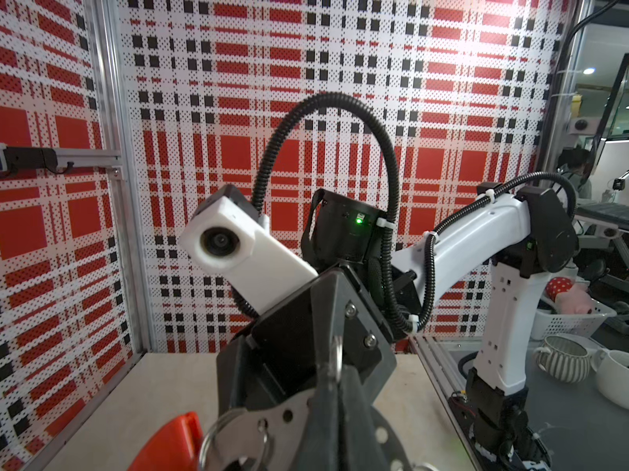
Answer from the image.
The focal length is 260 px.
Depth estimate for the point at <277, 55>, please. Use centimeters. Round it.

59

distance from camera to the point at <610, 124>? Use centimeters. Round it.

46

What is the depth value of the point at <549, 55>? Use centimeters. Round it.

58

